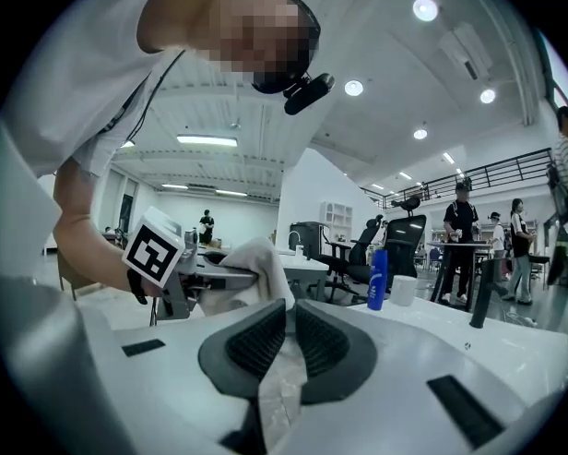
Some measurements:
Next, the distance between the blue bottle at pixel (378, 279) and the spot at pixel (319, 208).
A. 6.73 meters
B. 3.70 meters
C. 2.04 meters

B.

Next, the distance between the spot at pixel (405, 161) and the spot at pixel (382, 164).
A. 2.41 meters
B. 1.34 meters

B.

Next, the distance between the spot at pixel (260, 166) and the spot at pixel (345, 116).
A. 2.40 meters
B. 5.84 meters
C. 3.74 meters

C.

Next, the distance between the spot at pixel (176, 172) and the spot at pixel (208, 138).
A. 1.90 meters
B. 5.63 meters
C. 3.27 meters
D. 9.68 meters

C.

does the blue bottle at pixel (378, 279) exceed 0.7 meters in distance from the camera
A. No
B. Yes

A.

